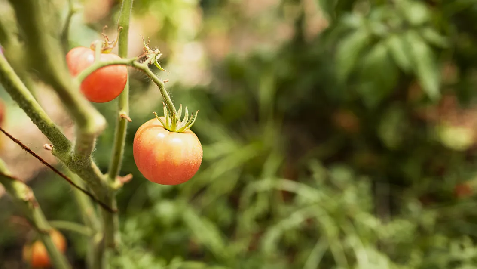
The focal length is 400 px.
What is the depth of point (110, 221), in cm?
35.2
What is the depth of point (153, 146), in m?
0.260
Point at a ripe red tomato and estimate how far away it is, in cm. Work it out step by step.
Location: (166, 153)
Opposite edges: (134, 139), (198, 168)
Span in the image = √((198 - 134)² + (168 - 139)²) = 70 px
Actual span ≈ 4.7 cm
Depth = focal length · actual span / span in the image = 400 · 4.7 / 70 = 26.9 cm
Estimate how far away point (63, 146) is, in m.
0.256
